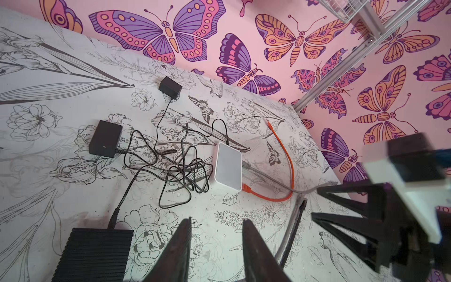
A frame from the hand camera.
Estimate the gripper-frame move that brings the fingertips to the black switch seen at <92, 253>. Left by 13.8 cm / down by 10.2 cm / forward by 4.5 cm.
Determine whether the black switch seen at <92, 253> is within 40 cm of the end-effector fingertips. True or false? True.
